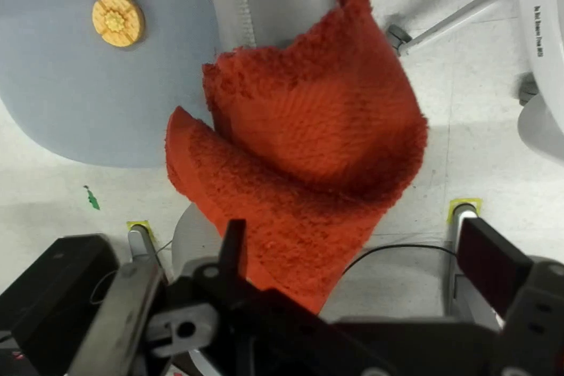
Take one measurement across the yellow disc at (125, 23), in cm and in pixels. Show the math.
Real size ≈ 7.6 cm
Edge pixels: (93, 23), (143, 23)
Apparent size = 143 - 93 = 50 px
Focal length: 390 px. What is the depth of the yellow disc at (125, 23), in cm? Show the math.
Depth = focal length × real size / apparent size = 390 × 7.6 / 50 = 59.3 cm
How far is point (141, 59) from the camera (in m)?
0.628
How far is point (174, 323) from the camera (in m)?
0.111
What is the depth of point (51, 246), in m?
1.403
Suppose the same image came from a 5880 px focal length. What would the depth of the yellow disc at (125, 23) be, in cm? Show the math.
Depth = focal length × real size / apparent size = 5880 × 7.6 / 50 = 893.8 cm
